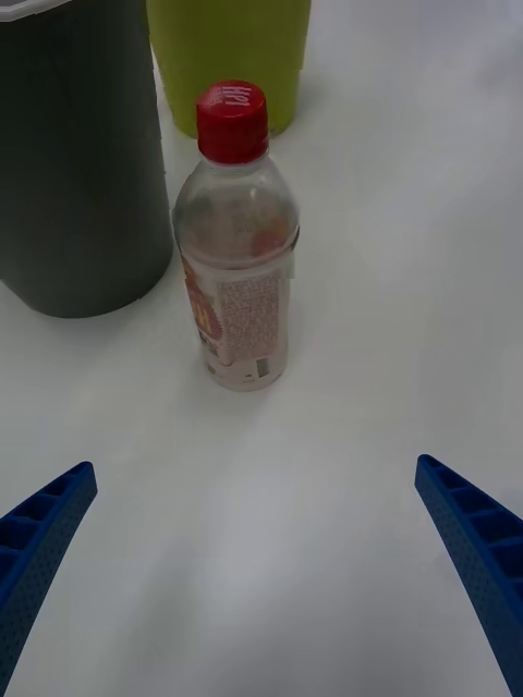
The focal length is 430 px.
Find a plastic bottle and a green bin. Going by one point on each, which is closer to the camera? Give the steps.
Plastic bottle: pixel (236, 242), depth ≈ 20.8 cm
Green bin: pixel (228, 50), depth ≈ 41.0 cm
Compare the depths: 20.8 < 41.0
Closer to the camera: plastic bottle
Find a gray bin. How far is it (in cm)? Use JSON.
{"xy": [71, 163], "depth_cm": 25.4}
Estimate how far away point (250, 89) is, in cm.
18.1
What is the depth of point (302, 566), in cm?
27.4
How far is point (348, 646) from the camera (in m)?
0.252
